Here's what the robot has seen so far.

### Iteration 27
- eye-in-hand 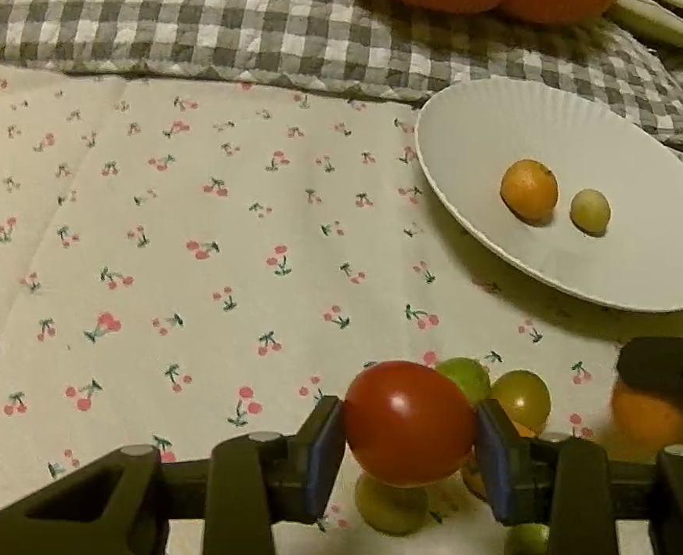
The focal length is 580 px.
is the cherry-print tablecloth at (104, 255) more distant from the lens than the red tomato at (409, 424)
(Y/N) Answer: Y.
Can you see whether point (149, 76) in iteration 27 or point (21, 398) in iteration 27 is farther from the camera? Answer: Point (149, 76) in iteration 27.
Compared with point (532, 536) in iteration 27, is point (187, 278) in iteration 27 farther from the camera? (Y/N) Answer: Y.

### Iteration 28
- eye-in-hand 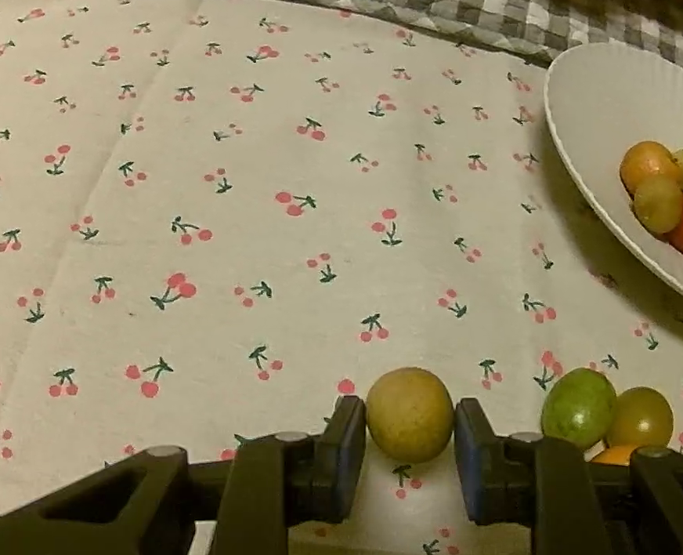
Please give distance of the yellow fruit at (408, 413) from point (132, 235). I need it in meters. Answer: 0.140 meters.
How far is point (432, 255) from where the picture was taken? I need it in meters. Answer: 0.244 meters.
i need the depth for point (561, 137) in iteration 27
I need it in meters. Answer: 0.388 meters.

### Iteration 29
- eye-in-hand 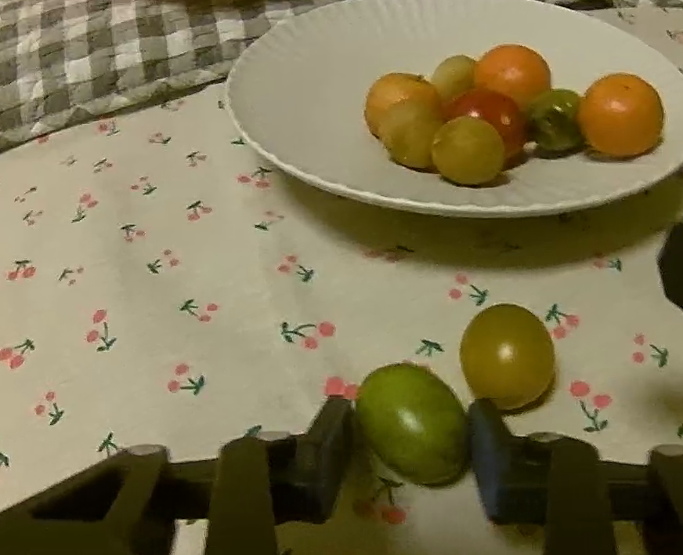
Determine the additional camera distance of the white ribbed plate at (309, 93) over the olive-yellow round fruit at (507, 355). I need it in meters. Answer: 0.111 meters.
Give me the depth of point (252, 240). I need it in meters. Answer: 0.225 meters.
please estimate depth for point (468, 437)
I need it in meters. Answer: 0.143 meters.
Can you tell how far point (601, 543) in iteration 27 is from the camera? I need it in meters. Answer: 0.065 meters.
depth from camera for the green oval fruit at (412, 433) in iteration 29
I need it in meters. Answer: 0.139 meters.
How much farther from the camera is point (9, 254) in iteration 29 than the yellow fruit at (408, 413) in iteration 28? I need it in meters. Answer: 0.094 meters.
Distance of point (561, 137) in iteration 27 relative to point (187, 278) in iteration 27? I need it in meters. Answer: 0.275 meters.
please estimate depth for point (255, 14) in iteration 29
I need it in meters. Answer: 0.322 meters.
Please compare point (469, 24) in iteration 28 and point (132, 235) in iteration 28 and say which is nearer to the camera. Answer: Point (132, 235) in iteration 28.
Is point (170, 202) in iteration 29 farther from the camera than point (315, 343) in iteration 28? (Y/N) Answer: Y.
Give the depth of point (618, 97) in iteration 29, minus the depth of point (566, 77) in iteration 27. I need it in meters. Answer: -0.229 meters.
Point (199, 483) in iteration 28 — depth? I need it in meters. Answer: 0.100 meters.
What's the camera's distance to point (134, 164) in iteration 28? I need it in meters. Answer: 0.246 meters.
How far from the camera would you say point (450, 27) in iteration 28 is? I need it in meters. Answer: 0.332 meters.
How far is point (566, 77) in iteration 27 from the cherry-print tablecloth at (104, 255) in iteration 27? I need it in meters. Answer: 0.363 meters.
